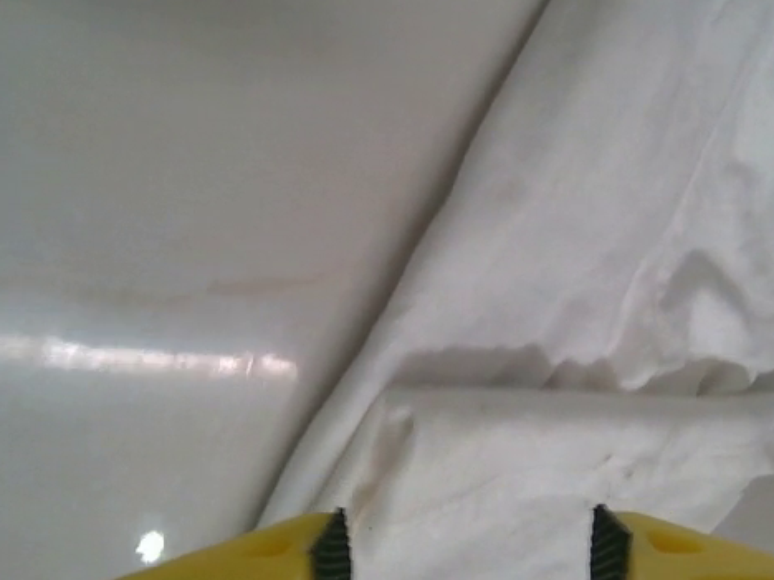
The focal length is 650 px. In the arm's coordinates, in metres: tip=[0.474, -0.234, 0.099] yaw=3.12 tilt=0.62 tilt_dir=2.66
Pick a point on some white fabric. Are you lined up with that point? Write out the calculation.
White fabric: at (470, 554)
Going straight down, the gripper lands at: (274, 266)
Gap right in the picture ≈ 0.043 m
Gap up in the picture ≈ -0.156 m
Picture right, in the arm's axes = (cos(yaw), sin(yaw)) = (cos(3.12), sin(3.12)) = (-1.000, 0.022)
Picture up, in the arm's axes = (-sin(yaw), cos(yaw)) = (-0.022, -1.000)
Move = gap right × picture right + gap up × picture up = 0.043 × (-1.000, 0.022) + (-0.156) × (-0.022, -1.000) = (-0.040, 0.157) m
Goal = tip + move = (0.474, -0.234) + (-0.040, 0.157) = (0.434, -0.077) m
Length of the move = √((-0.040)² + 0.157²) = 0.162 m
Lined up (within 0.02 m)? 0.162 ≥ 0.02, so no
